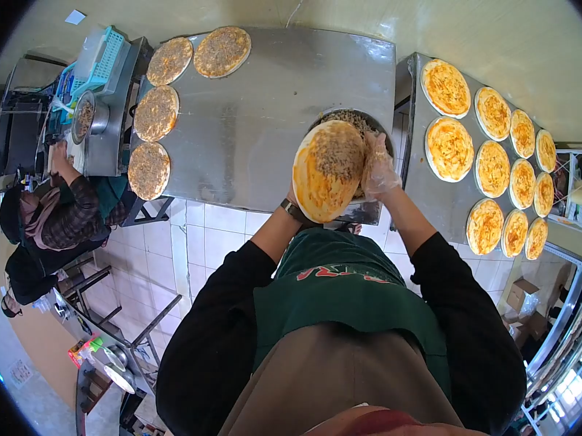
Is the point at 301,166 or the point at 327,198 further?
the point at 327,198

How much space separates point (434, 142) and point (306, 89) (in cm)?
40.0

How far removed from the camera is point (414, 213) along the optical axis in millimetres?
374

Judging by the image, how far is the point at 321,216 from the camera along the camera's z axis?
43.3 cm

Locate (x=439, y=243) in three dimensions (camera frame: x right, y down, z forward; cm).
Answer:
(27.8, 5.0, 35.0)

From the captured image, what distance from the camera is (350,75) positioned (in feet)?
1.748

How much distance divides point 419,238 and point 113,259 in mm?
2380

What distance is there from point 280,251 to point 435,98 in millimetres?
610

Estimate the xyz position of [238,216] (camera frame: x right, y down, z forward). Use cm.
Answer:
(-30.5, -1.1, 128.1)

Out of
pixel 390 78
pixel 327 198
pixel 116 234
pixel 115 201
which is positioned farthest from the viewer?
pixel 116 234

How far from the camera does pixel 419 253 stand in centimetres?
36.8

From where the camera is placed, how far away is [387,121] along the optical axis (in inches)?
21.33

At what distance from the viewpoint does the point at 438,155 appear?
51.6cm

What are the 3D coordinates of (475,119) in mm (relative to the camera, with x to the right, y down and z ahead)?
(616, -333, 501)

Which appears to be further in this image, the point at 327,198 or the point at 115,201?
the point at 115,201

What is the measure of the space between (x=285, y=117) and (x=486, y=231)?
76.0 centimetres

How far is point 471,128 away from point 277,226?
696mm

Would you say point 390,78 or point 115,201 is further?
point 115,201

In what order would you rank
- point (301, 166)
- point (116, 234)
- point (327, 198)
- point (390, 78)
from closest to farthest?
1. point (301, 166)
2. point (327, 198)
3. point (390, 78)
4. point (116, 234)

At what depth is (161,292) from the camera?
65.03 inches

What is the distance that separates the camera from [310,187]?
1.285 ft

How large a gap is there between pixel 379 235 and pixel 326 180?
1.026 metres

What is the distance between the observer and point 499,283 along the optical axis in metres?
1.279
